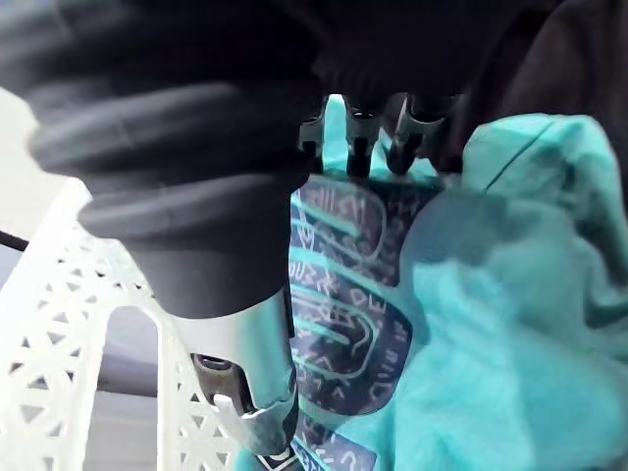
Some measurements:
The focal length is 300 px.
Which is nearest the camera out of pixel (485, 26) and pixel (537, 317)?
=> Pixel (485, 26)
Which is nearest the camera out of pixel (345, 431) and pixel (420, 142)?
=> Pixel (345, 431)
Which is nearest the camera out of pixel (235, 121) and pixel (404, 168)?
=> Pixel (235, 121)
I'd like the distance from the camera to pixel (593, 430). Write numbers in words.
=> Four inches
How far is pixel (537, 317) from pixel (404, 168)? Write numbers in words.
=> Three inches
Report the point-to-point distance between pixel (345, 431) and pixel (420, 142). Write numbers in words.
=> Five inches
